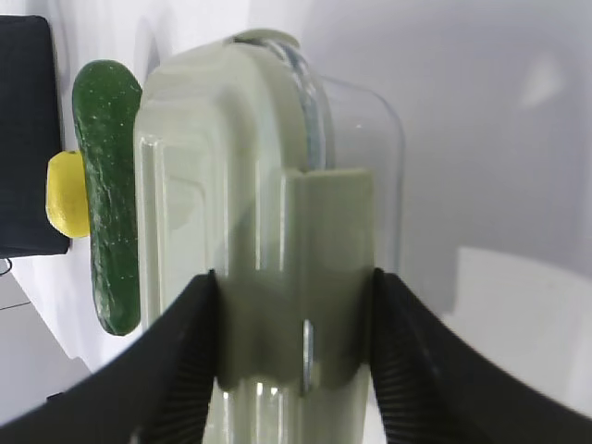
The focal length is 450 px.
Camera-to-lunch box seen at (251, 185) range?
9 cm

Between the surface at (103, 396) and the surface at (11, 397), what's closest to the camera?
The surface at (103, 396)

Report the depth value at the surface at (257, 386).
10 cm

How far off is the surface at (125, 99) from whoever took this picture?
26 cm

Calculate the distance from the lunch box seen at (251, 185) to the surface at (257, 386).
4 cm

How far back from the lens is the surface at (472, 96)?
13 cm

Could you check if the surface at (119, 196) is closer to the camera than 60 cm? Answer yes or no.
Yes

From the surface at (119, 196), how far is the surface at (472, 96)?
21 cm

